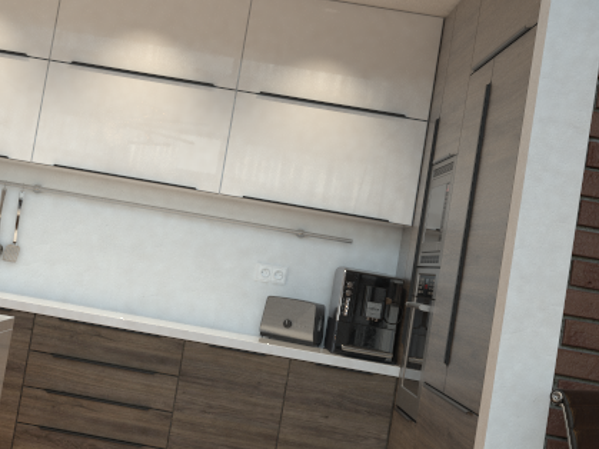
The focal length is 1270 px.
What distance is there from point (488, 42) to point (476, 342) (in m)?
1.18

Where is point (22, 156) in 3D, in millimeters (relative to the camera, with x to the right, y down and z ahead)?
(-1247, -303, 5613)

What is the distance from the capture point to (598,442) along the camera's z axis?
3294mm

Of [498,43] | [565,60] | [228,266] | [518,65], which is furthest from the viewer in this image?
[228,266]

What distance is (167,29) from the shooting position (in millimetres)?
5667

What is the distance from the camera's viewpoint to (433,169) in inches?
210

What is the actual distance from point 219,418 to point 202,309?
28.8 inches

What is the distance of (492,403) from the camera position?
3.60m

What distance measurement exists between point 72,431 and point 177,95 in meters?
1.55

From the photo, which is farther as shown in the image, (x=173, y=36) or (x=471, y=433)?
(x=173, y=36)

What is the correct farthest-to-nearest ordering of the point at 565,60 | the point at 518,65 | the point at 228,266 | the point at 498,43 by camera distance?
1. the point at 228,266
2. the point at 498,43
3. the point at 518,65
4. the point at 565,60

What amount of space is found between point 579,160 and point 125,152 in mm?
2540

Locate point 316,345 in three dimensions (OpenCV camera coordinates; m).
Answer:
(0.07, 0.54, 5.81)

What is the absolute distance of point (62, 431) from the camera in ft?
17.4

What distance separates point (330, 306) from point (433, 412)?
1484mm

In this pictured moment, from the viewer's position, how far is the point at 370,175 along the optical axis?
5.70 meters

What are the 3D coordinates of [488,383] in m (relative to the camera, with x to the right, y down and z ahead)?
(0.52, 0.45, 3.67)

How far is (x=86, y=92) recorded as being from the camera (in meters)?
5.64

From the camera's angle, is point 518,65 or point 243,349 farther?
point 243,349

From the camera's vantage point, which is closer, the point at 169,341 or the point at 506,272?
the point at 506,272

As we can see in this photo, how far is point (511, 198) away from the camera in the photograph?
12.3 ft

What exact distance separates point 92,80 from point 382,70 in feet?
4.28

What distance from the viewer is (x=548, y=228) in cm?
363
